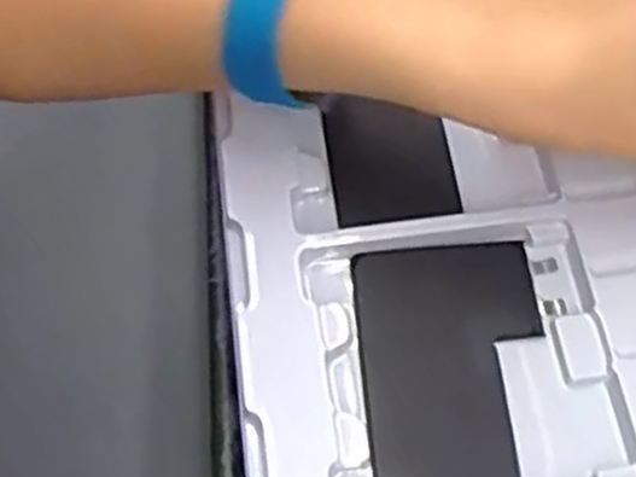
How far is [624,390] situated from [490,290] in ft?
0.183

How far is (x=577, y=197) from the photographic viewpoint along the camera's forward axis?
13.26 inches

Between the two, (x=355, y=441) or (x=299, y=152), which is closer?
(x=355, y=441)

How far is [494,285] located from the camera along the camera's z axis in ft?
1.088

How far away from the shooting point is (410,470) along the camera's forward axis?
304 mm

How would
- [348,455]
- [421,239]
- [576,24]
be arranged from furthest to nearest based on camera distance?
[421,239] > [348,455] > [576,24]

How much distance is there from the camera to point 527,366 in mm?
318

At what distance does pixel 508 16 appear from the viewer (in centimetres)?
26.8

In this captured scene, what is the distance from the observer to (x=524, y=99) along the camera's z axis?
0.892 ft

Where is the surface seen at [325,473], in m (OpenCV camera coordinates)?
(0.003, 0.073, 0.297)

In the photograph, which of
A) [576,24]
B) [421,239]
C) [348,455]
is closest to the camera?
[576,24]

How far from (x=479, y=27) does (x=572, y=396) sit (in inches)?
5.11

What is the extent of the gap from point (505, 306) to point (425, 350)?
0.033m

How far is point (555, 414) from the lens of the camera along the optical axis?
12.21 inches

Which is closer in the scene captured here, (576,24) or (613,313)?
(576,24)

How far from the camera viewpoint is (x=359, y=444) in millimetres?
306

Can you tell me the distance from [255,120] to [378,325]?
3.66 inches

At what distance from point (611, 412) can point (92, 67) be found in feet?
0.695

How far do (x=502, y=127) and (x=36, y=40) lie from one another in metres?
0.158

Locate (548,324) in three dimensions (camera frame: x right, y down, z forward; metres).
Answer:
(0.082, 0.030, 0.326)

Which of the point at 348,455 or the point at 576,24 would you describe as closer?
the point at 576,24

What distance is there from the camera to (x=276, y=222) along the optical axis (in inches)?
13.14

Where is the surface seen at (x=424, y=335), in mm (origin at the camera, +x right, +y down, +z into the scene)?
(37, 33, 325)
